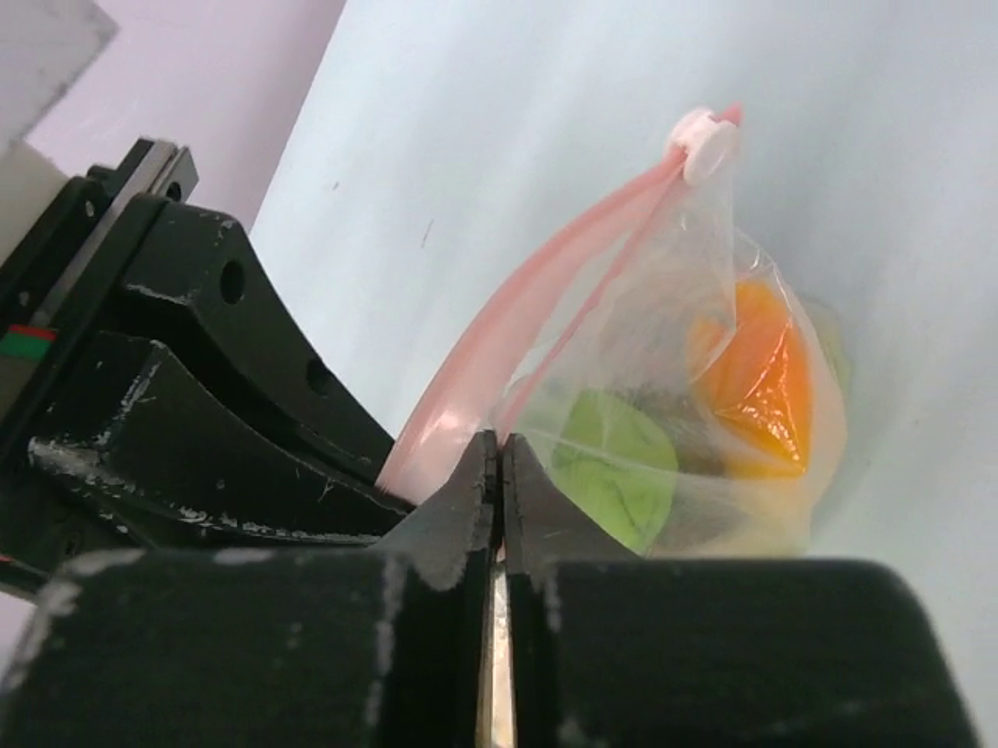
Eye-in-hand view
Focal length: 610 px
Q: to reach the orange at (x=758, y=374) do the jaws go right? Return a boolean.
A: true
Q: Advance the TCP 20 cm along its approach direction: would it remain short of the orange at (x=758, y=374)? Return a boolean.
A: false
